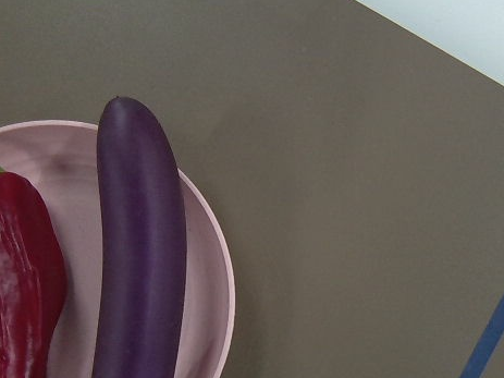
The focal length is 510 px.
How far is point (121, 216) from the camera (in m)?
0.241
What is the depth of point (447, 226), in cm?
30.2
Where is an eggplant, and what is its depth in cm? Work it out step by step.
Pixel: (142, 202)
Endpoints: (102, 290), (183, 296)
Span in the image = sqrt((183 - 102)^2 + (296 - 290)^2) = 81 px
Real span: about 3.8 cm
Depth = focal length * real span / span in the image = 510 * 3.8 / 81 = 23.9 cm
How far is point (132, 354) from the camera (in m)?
0.234
